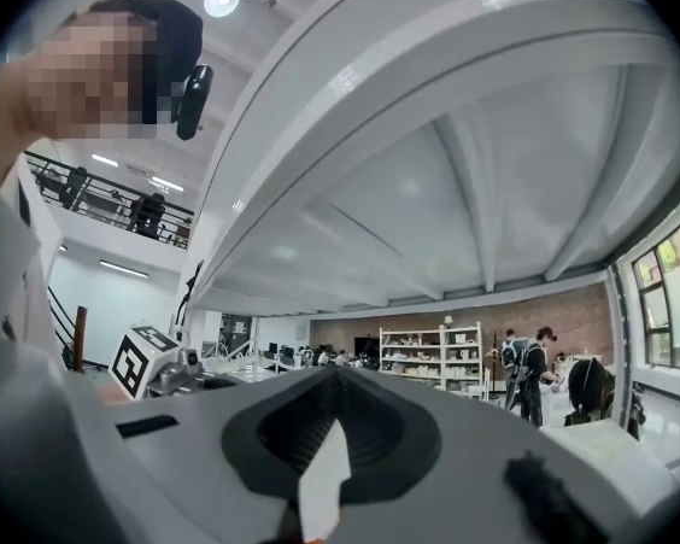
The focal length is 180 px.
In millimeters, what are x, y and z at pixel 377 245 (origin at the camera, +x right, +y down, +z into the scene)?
(54, -38, 253)

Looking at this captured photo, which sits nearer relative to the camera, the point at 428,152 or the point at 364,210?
the point at 428,152

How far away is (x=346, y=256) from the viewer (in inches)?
11.71

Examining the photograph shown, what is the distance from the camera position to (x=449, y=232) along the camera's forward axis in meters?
0.22

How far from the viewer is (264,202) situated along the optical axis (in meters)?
0.10

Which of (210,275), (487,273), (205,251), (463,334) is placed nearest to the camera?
(210,275)

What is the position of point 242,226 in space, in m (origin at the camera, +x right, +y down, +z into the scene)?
(-0.075, -0.036, 0.128)

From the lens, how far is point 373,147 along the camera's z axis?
0.230 feet

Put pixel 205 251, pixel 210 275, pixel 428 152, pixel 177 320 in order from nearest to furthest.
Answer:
1. pixel 428 152
2. pixel 210 275
3. pixel 177 320
4. pixel 205 251

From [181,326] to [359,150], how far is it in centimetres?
144.2

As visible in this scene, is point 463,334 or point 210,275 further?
point 463,334

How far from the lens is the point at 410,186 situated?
0.500 feet

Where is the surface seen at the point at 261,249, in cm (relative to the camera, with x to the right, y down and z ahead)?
(-12.8, -3.7, 27.9)

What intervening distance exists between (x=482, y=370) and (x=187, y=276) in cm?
534.9

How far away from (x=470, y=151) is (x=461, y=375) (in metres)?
5.02

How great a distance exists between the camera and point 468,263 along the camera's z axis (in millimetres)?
305

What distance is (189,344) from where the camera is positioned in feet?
3.19

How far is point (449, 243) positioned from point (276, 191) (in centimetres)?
24.4

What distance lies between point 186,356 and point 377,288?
0.44m

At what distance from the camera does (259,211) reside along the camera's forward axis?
0.11 metres

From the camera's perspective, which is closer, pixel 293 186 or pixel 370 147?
pixel 370 147

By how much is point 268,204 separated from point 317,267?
24.9 cm

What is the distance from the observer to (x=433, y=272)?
358 millimetres
